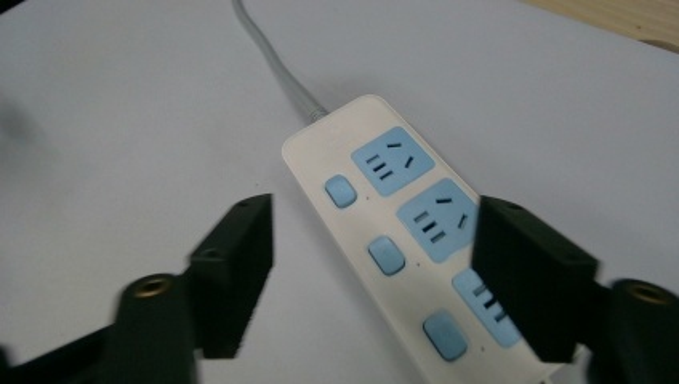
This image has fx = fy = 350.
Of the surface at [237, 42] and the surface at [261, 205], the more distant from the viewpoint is the surface at [237, 42].
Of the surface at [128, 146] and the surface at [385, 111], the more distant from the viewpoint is the surface at [128, 146].
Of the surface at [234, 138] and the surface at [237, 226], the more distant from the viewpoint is the surface at [234, 138].
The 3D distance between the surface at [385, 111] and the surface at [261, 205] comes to 5.3 inches.
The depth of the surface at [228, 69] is 11.0 inches.
